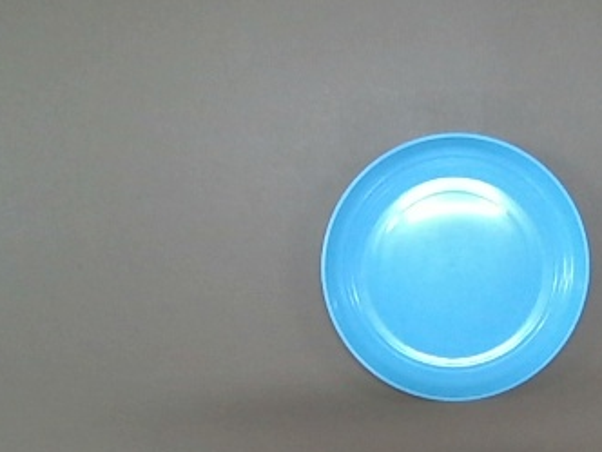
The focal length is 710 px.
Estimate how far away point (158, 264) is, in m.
0.543
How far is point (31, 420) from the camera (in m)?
0.555
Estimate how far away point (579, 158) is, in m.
0.534
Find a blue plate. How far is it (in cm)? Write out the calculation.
Pixel: (456, 256)
Edges: (321, 267), (588, 267)
Apparent size = 588 - 321 = 267 px
Real size ~ 19.7 cm
Depth = focal length * real size / apparent size = 710 * 19.7 / 267 = 52.4 cm
